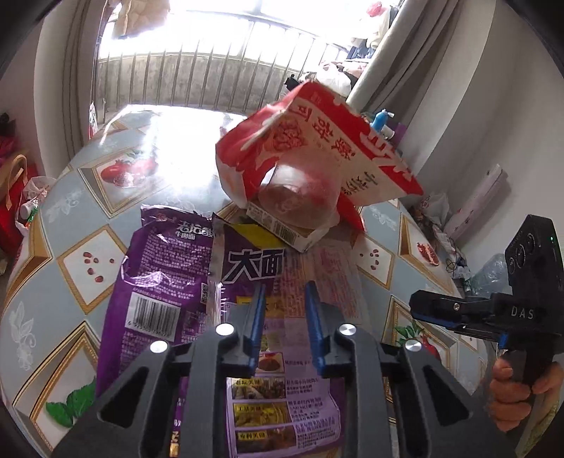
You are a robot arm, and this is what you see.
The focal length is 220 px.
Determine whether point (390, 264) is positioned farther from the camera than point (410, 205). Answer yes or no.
No
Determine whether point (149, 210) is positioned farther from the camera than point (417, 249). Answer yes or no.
No
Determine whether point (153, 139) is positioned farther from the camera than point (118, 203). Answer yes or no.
Yes
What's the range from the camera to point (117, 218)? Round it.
17 centimeters
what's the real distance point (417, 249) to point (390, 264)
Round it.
9 centimeters
